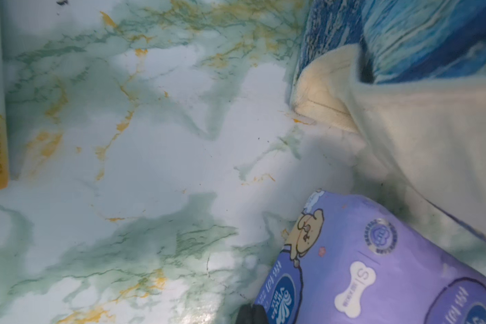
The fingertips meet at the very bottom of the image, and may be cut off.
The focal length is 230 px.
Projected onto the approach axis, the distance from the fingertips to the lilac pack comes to six millimetres.
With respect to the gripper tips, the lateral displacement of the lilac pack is fifty-nine millimetres right.
